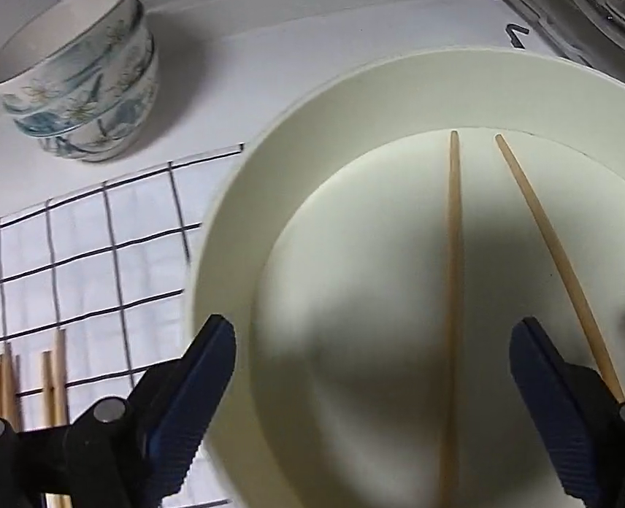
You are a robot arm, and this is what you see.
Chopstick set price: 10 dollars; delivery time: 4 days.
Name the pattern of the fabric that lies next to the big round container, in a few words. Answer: Dark grid lines on white
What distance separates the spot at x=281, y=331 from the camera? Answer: 209 mm
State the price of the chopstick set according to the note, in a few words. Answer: 10 dollars
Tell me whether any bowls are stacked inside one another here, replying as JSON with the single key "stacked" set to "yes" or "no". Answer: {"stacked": "yes"}
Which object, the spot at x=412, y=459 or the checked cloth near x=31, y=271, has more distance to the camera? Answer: the checked cloth near x=31, y=271
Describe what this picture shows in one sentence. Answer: A gripper's two dark fingers reach over a large, round, pale container holding two thin wooden sticks, with a checked cloth, more sticks and a stack of patterned bowls nearby.
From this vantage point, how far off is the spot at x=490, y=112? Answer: 244 mm
